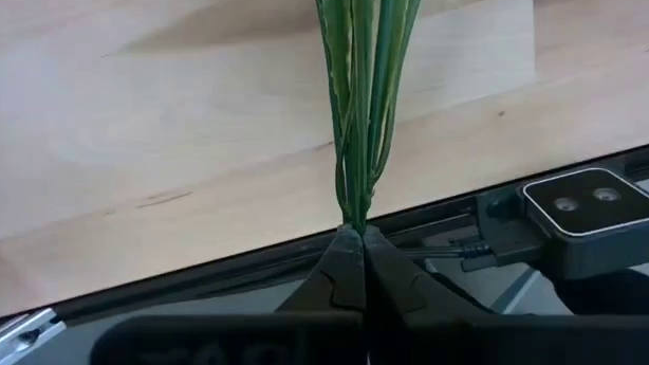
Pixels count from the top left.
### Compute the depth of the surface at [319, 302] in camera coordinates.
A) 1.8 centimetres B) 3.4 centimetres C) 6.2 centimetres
C

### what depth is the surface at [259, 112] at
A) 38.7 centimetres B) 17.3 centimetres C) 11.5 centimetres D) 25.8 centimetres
B

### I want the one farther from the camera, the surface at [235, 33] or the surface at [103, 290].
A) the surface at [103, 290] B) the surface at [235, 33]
A

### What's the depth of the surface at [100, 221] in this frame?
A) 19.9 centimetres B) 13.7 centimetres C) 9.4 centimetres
A

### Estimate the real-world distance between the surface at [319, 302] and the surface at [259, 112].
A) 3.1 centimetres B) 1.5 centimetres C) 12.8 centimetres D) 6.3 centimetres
C

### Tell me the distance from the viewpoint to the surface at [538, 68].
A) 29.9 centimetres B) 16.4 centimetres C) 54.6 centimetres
B

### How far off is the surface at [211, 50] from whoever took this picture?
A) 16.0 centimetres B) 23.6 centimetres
A

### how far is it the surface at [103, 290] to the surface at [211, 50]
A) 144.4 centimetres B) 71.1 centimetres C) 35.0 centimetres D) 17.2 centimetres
D

